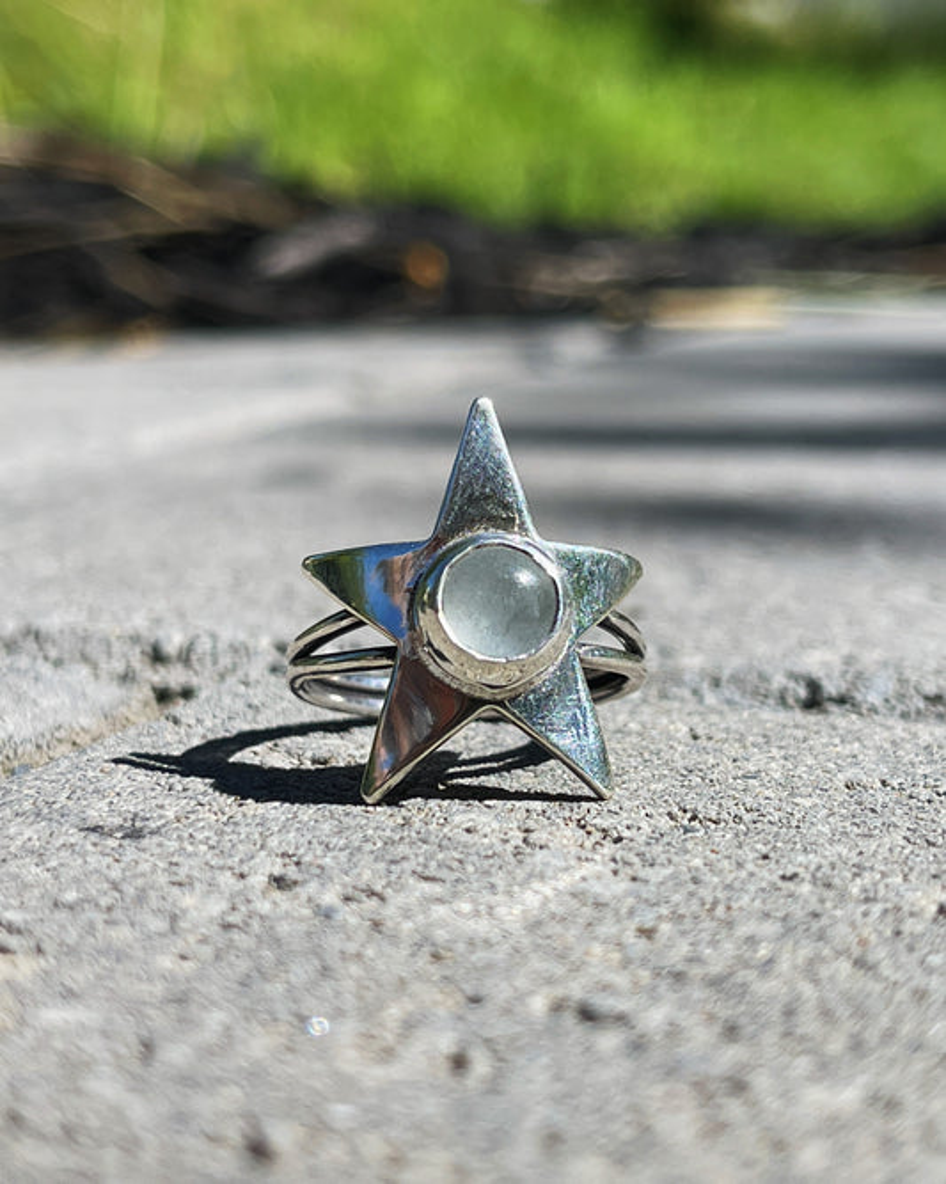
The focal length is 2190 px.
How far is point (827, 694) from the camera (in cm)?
14.9
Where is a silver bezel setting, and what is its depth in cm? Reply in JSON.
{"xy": [467, 659], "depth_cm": 12.8}
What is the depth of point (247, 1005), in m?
0.10
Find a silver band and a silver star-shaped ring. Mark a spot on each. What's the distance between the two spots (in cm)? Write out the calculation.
Silver band: at (375, 666), depth ≈ 13.3 cm
Silver star-shaped ring: at (473, 627), depth ≈ 12.9 cm
Difference in the image plane ≈ 0.6 cm
Depth difference = 13.3 - 12.9 = 0.4 cm
Total distance = √(difference in the image plane² + depth difference²) = √(0.6² + 0.4²) = 0.7 cm
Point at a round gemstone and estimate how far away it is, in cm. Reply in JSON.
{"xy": [499, 602], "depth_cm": 13.0}
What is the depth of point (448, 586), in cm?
12.9
